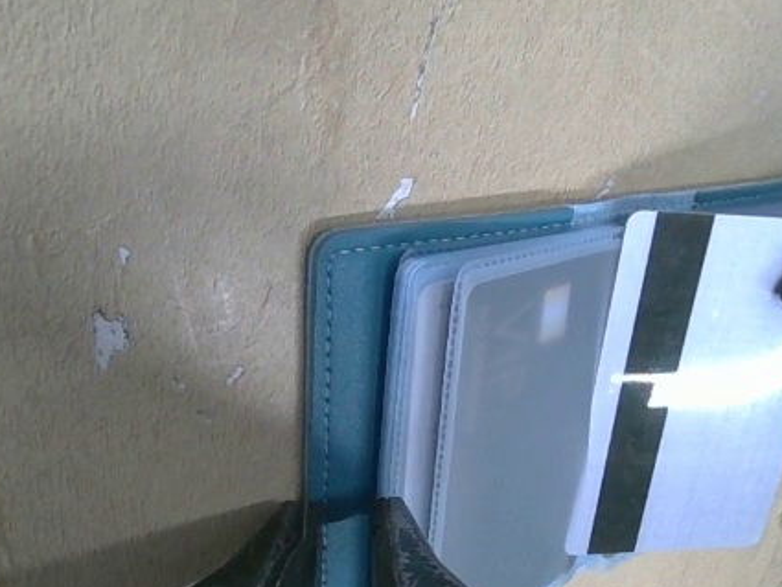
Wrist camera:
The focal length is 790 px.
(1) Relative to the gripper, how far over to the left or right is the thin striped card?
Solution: 8.3 centimetres right
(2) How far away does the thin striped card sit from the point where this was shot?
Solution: 18.0 centimetres
